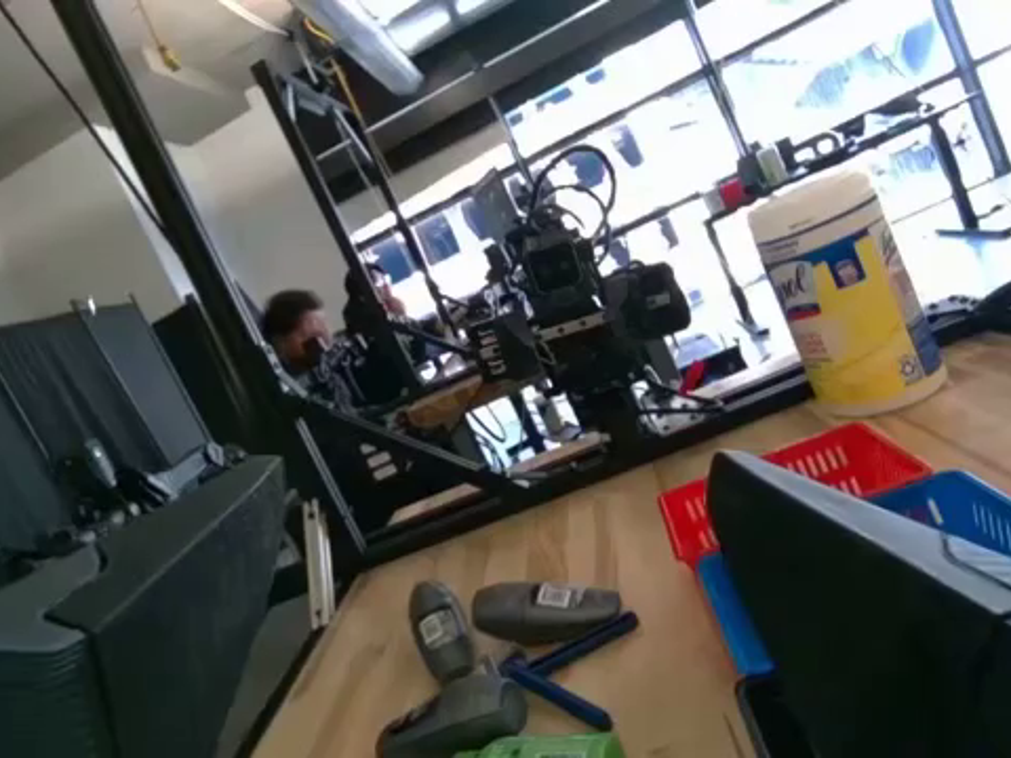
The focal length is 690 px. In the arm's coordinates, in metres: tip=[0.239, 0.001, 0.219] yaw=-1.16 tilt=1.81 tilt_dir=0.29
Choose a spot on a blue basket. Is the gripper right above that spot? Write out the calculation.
Blue basket: at (953, 504)
Spot straight below the gripper: below the picture
Error right in the picture: about 0.208 m
Error up in the picture: about 0.265 m
Picture right, in the arm's axes = (cos(yaw), sin(yaw)) = (cos(-1.16), sin(-1.16)) = (0.399, -0.917)
Picture up, in the arm's axes = (-sin(yaw), cos(yaw)) = (0.917, 0.399)
Move = error right * picture right + error up * picture up = 0.208 * (0.399, -0.917) + 0.265 * (0.917, 0.399) = (0.326, -0.085) m
New position = tip + move = (0.239, 0.001) + (0.326, -0.085) = (0.565, -0.084) m
Length of the move = sqrt(0.326^2 + (-0.085)^2) = 0.337 m
Lined up (within 0.02 m)? 0.337 >= 0.02, so no
